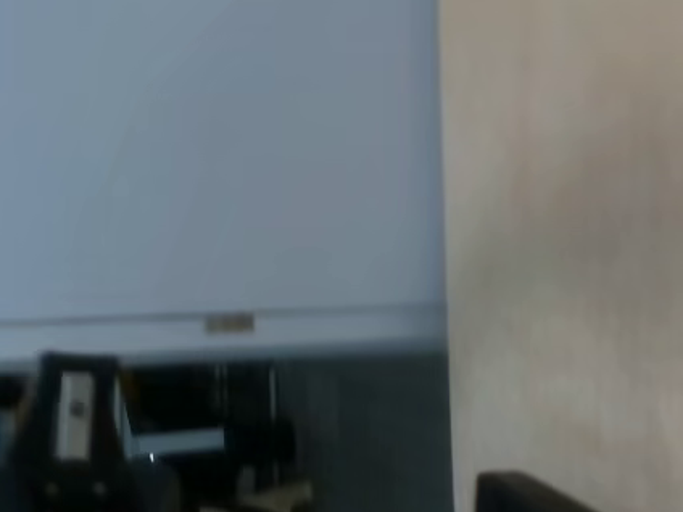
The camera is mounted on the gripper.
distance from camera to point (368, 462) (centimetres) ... 207.3
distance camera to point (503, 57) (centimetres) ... 60.1
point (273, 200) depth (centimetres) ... 68.5
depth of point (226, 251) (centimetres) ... 67.8
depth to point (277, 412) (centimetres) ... 258.3
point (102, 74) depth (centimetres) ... 66.0
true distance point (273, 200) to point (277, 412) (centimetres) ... 195.4
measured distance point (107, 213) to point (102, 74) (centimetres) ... 9.1
